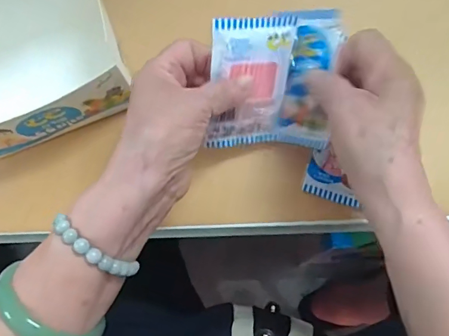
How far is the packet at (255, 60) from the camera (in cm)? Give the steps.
Edges: (256, 16), (247, 144)
Physical size ~ 9.7 cm
Size in pixels = sqrt((256 - 247)**2 + (144 - 16)**2) = 128 px
Focal length ~ 420 px
Distance = focal length * physical size / size in pixels = 420 * 9.7 / 128 = 31.8 cm
